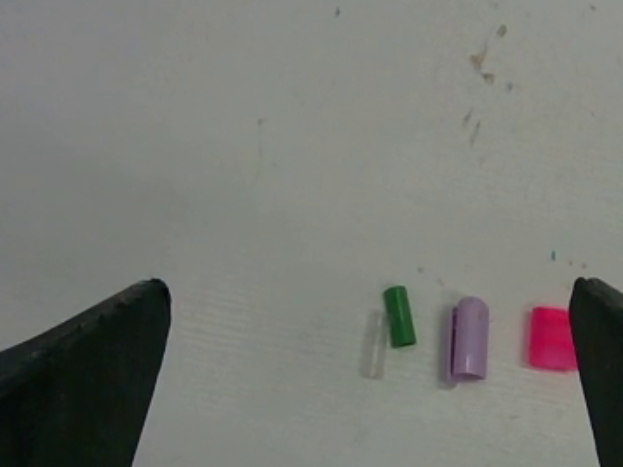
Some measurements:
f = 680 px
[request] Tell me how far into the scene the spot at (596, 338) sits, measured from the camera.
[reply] 0.128 m.
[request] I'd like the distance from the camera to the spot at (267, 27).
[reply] 0.414 m.
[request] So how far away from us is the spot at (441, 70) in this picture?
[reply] 0.408 m.
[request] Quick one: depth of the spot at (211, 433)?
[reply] 0.342 m.
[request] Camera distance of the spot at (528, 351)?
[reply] 0.355 m.
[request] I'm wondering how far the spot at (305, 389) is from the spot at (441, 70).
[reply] 0.204 m.
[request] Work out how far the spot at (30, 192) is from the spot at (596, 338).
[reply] 0.324 m.
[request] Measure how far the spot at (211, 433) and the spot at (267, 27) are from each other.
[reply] 0.233 m.
